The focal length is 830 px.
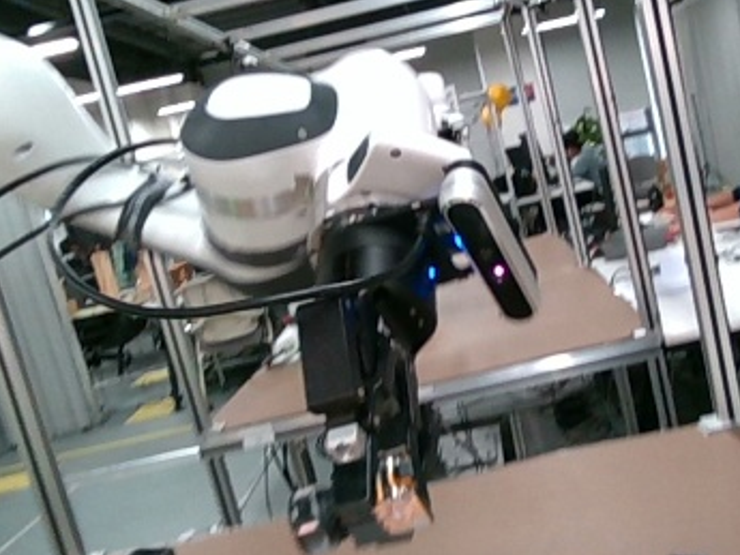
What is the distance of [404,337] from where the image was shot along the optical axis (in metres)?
0.56

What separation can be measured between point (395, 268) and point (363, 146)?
0.253ft

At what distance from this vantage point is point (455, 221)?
0.52m

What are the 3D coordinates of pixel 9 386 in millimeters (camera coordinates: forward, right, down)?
(1565, -631, 194)

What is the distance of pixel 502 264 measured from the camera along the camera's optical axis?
51.8cm

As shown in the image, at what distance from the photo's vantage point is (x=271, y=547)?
1.35 metres

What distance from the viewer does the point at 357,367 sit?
0.52m

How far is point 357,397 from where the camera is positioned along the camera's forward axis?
0.52 metres

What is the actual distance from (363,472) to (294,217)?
0.536ft

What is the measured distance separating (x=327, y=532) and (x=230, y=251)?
0.19 m

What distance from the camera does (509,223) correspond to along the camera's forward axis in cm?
53.5

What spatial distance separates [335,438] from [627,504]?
78.1 centimetres

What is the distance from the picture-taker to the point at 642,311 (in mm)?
2062

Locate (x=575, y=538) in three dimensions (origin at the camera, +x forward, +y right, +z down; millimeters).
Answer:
(1106, 281, 357)

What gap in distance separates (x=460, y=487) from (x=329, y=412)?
3.016ft

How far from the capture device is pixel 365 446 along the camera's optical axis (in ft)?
1.71

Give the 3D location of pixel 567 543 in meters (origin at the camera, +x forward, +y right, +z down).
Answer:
(1.101, 0.268, 0.361)

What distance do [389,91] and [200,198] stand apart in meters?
0.14
